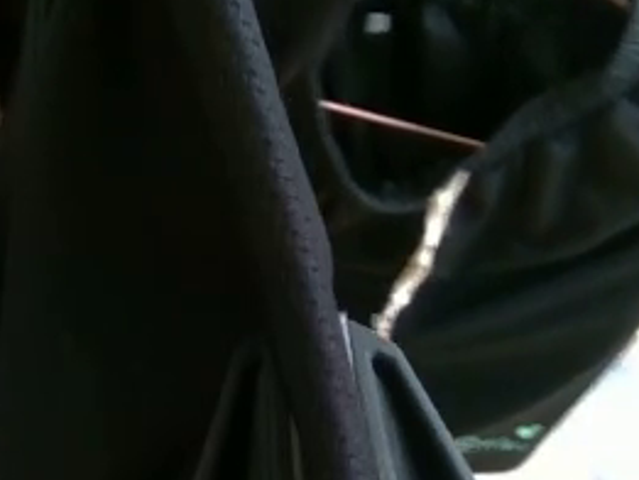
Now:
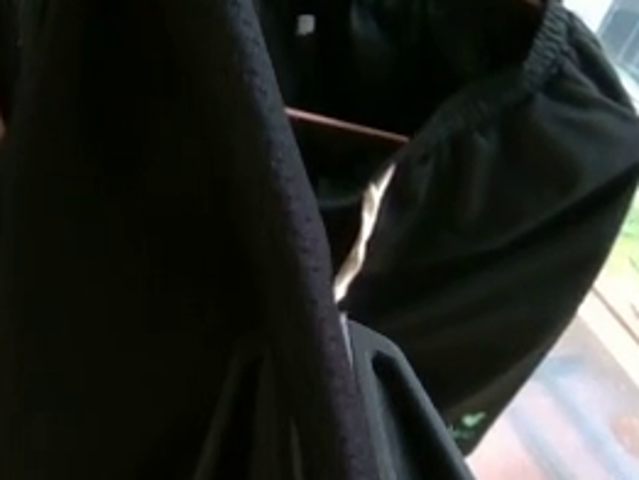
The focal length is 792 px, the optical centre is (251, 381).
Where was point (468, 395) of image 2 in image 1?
[524, 407]
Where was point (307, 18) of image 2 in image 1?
[379, 16]
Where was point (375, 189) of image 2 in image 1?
[443, 195]
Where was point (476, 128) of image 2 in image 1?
[551, 134]
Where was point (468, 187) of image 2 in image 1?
[540, 196]
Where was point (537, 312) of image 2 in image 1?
[603, 324]
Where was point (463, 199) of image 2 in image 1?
[534, 208]
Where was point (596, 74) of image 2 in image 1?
out of view
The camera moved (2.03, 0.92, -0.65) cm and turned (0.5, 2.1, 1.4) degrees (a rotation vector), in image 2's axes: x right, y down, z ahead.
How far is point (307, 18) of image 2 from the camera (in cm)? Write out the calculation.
Same point in image 1: (379, 16)
Lens distortion: small
With the camera's turn undone = (379, 16) rotated by (-0.5, -2.1, -1.4) degrees = (340, 24)
Shift in x = 340 - 307 = 33 px
Pixels from centre = 340 - 251 = 89 px
Depth = (focal length · move right - pixels from centre · move ahead) / shift = (792 · 2.03 - 89 · (-0.65)) / 33 = (1607.76 - (-57.85)) / 33 = 1665.61 / 33 = 50.5 cm
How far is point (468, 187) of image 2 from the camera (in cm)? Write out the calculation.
Same point in image 1: (540, 196)
Lens distortion: small
With the camera's turn undone = (540, 196) rotated by (-0.5, -2.1, -1.4) degrees = (503, 199)
Shift in x = 503 - 468 = 35 px
Pixels from centre = 503 - 251 = 252 px
Depth = (focal length · move right - pixels from centre · move ahead) / shift = (792 · 2.03 - 252 · (-0.65)) / 35 = (1607.76 - (-163.8)) / 35 = 1771.56 / 35 = 50.6 cm
